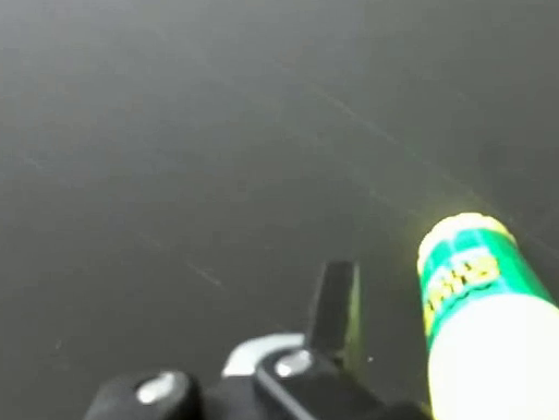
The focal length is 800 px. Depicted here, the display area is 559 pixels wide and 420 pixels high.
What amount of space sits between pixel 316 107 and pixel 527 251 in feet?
0.244

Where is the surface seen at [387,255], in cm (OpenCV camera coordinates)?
(3.2, 1.3, 23.3)

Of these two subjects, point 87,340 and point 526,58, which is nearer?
point 526,58

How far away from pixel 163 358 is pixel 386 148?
3.64 inches

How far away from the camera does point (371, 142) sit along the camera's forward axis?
22.8cm

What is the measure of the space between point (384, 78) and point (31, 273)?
4.67 inches

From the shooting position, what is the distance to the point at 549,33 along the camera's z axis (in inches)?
8.44

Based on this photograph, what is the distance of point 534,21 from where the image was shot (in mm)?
214

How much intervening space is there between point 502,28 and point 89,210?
12.9 centimetres

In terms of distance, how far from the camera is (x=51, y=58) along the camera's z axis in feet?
0.778

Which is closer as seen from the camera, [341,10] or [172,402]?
[172,402]

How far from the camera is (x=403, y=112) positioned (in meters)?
0.225

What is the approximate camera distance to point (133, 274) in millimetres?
246

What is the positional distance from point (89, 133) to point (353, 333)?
0.129 metres

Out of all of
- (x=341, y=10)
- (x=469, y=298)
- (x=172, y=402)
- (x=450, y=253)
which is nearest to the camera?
(x=172, y=402)

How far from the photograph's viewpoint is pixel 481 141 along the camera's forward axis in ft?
0.731

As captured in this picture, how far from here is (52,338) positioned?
0.254 m

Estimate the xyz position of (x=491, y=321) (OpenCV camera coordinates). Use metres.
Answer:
(0.040, 0.021, 0.147)

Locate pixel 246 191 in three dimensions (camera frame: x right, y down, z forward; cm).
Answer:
(-0.9, -0.5, 23.6)

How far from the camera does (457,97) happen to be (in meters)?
0.222

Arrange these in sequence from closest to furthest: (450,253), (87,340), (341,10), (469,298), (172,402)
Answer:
(172,402) → (469,298) → (450,253) → (341,10) → (87,340)

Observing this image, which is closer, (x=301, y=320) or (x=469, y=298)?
(x=469, y=298)

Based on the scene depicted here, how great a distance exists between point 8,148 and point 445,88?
0.126 m
